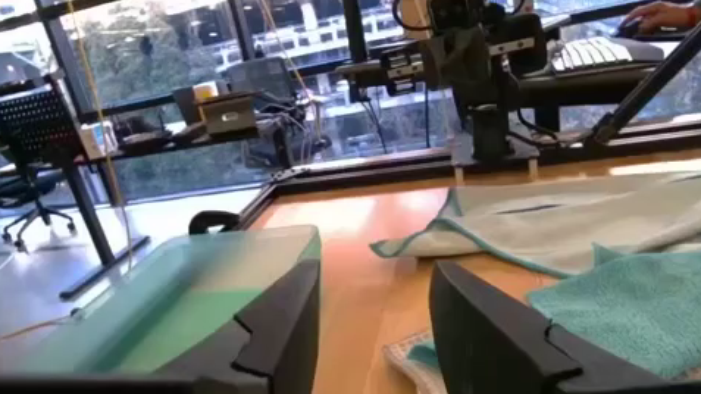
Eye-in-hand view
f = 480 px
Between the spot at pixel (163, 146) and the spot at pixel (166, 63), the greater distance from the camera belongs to the spot at pixel (166, 63).
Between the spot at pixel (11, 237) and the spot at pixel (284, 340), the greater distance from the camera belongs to the spot at pixel (11, 237).
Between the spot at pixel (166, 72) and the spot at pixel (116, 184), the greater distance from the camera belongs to the spot at pixel (116, 184).
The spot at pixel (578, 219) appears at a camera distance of 51 cm.
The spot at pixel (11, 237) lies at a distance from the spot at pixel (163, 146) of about 294 cm.
